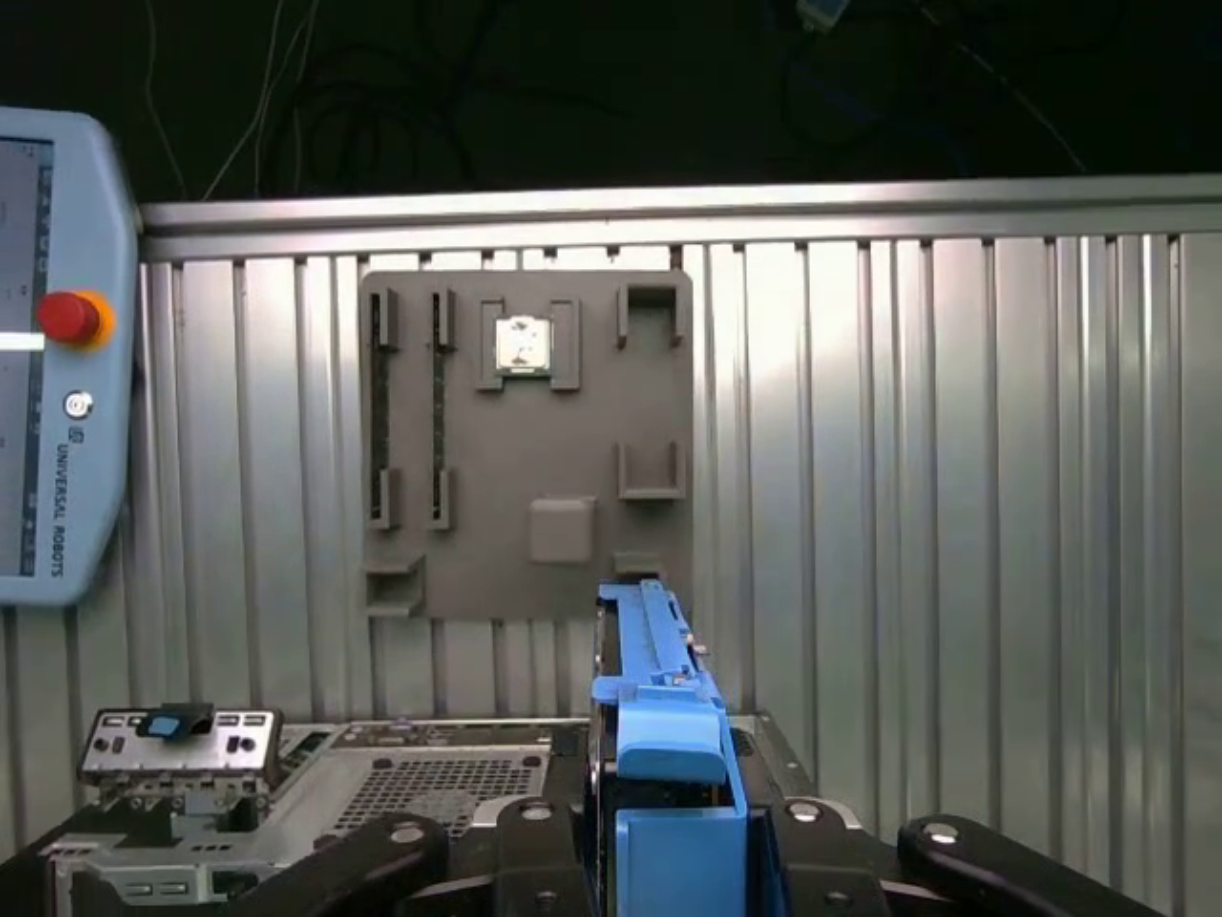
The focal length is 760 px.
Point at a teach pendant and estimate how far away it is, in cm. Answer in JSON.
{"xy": [58, 365], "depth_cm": 44.6}
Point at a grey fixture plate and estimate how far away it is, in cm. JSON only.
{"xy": [526, 440], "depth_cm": 47.3}
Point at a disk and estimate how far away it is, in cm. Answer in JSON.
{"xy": [659, 734], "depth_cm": 12.7}
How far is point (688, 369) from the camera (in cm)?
47.6
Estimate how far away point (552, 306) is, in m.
0.462
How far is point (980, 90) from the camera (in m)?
1.297
